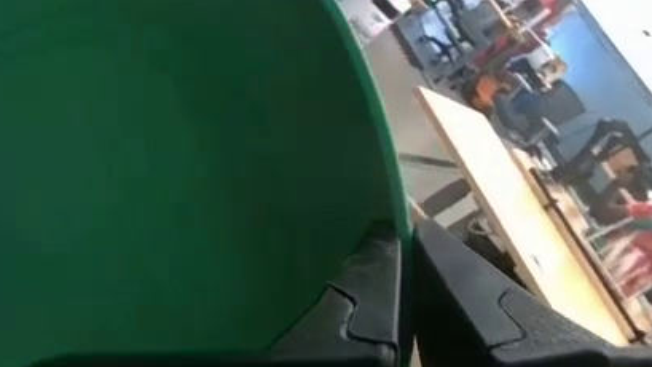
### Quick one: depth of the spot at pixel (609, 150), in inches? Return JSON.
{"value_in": 97.2}

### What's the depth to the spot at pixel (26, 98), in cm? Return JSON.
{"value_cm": 15.6}

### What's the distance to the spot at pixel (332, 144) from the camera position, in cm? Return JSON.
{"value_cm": 12.4}

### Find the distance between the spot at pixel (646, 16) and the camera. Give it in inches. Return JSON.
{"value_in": 114.3}

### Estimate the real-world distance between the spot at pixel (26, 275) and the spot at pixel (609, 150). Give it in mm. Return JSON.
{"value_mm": 2759}

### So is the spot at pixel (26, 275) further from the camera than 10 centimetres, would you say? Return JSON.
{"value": true}

